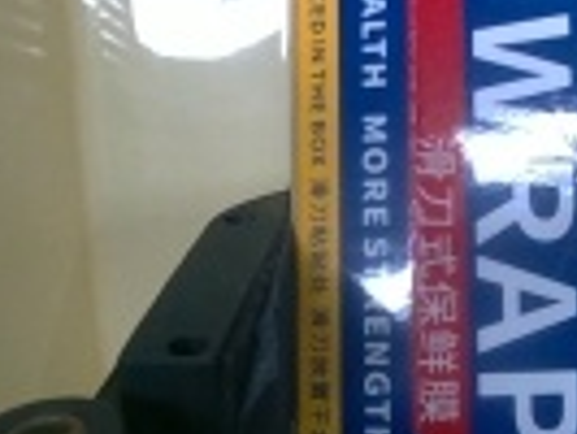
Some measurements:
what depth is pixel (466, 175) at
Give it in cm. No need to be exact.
9 centimetres
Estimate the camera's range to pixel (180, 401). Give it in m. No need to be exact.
0.07 metres
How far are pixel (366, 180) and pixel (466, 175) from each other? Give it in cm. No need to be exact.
1 centimetre
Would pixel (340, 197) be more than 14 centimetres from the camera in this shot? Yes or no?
no
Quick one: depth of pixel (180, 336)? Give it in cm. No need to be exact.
8 centimetres
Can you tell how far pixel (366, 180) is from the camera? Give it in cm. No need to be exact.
9 centimetres
